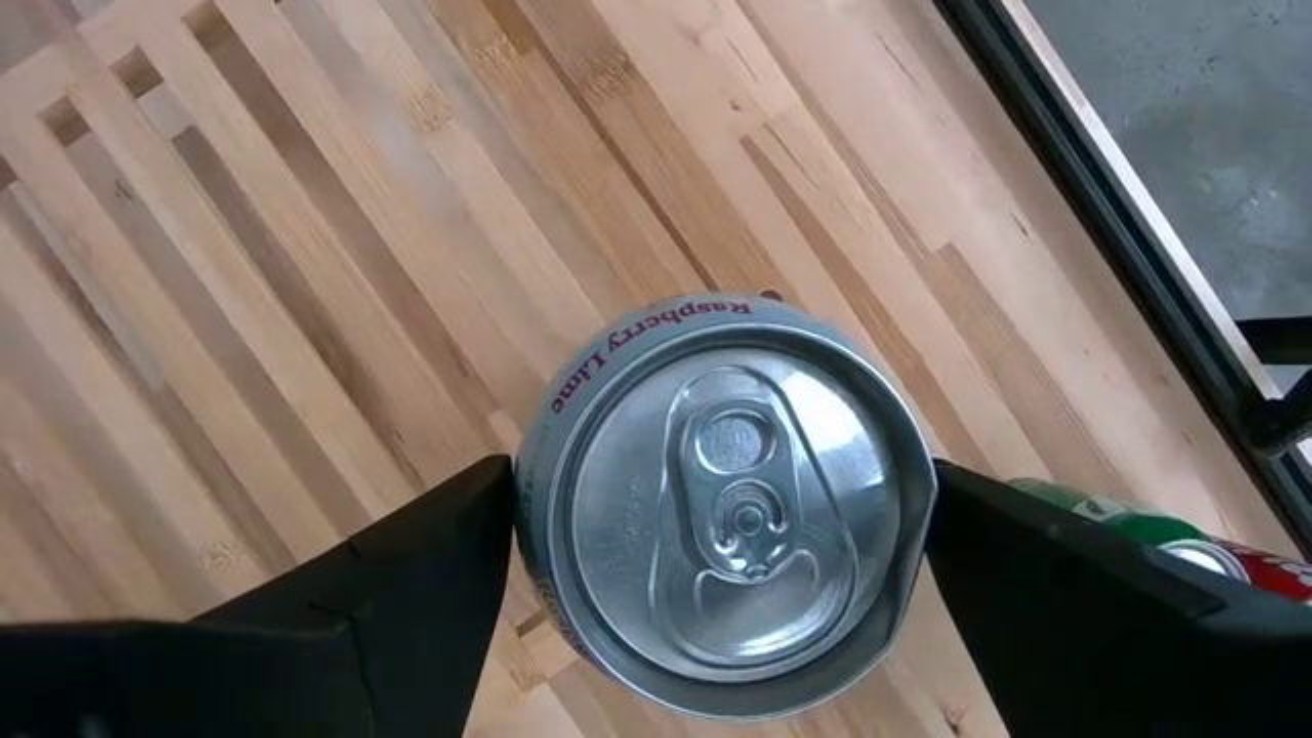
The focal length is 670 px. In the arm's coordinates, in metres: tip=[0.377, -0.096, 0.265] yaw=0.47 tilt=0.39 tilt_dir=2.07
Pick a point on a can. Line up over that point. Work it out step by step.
Can: pixel (722, 511)
Spot straight below the gripper: (733, 480)
Gap right in the picture ~ -0.002 m
Gap up in the picture ~ -0.002 m
Picture right, in the arm's axes = (cos(yaw), sin(yaw)) = (cos(0.47), sin(0.47)) = (0.892, 0.453)
Picture up, in the arm's axes = (-sin(yaw), cos(yaw)) = (-0.453, 0.892)
Move = gap right * picture right + gap up * picture up = -0.002 * (0.892, 0.453) + (-0.002) * (-0.453, 0.892) = (-0.001, -0.003) m
New position = tip + move = (0.377, -0.096) + (-0.001, -0.003) = (0.376, -0.099) m
Distance to move = sqrt((-0.001)**2 + (-0.003)**2) = 0.003 m
Lined up already (within 0.02 m)? 0.003 < 0.02, so yes
